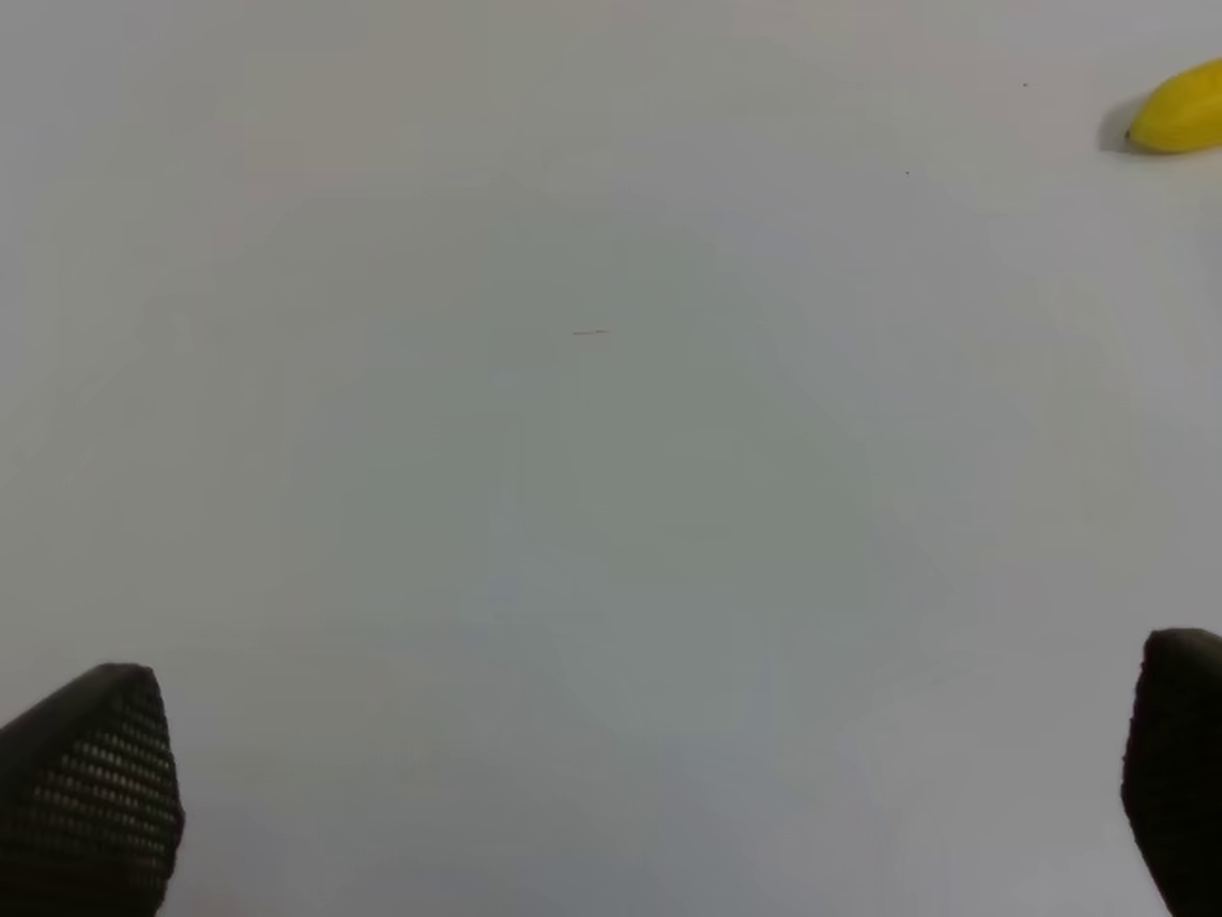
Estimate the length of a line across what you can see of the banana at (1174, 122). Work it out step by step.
Actual size ≈ 3.1 cm
Opposite edges: (1174, 77), (1174, 151)
Apparent size = 151 - 77 = 74 px
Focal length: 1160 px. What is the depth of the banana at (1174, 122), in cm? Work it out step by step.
Depth = focal length · actual size / apparent size = 1160 · 3.1 / 74 = 48.6 cm
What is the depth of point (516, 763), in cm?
36.6
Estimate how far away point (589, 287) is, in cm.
47.4
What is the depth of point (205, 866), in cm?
34.7
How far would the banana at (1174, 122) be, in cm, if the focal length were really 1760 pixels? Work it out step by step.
Depth = focal length · actual size / apparent size = 1760 · 3.1 / 74 = 73.7 cm
